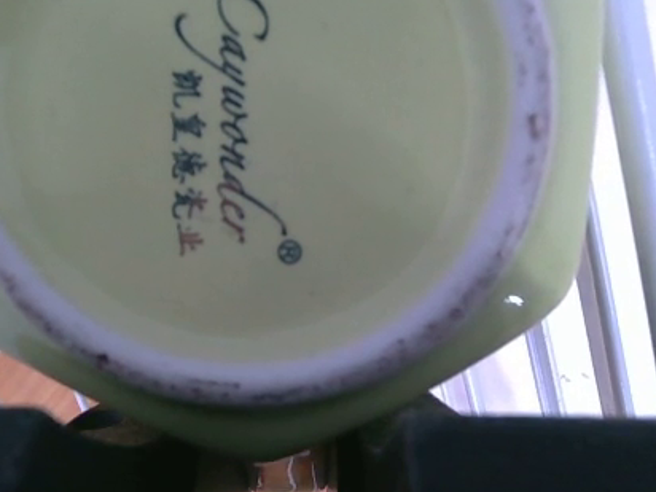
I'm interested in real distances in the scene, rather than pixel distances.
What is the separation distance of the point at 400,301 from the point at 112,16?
4.1 cm

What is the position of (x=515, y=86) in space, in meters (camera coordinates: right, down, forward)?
(0.019, -0.016, 0.063)

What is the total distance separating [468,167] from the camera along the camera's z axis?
2.53 inches

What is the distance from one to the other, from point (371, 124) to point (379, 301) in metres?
0.018

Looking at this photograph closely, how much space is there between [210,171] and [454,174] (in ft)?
0.083

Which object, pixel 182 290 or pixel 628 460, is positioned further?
pixel 182 290

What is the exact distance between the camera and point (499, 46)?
0.062 meters

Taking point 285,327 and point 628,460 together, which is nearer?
point 628,460

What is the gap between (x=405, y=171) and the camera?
64mm

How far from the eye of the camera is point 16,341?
0.221 ft

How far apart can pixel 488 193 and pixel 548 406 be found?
0.172 metres

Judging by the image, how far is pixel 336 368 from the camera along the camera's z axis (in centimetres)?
6.4

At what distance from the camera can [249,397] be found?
0.064 m

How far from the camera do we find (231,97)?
0.206ft

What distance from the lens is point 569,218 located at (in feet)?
0.227

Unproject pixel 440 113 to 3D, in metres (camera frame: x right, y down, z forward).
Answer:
(0.012, -0.014, 0.064)

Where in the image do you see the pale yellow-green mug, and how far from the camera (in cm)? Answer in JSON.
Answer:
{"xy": [246, 105], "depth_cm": 6.3}
